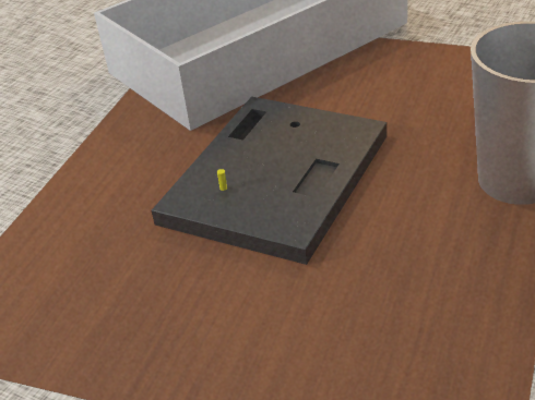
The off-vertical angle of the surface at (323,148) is 90°.
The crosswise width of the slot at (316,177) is 0.019 m.
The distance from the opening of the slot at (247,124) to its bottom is 0.012 m.
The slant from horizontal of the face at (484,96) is 83°.
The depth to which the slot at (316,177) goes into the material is 0.004 m.
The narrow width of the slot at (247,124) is 0.014 m.
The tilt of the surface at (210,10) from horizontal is 90°.
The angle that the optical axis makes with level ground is 39°.
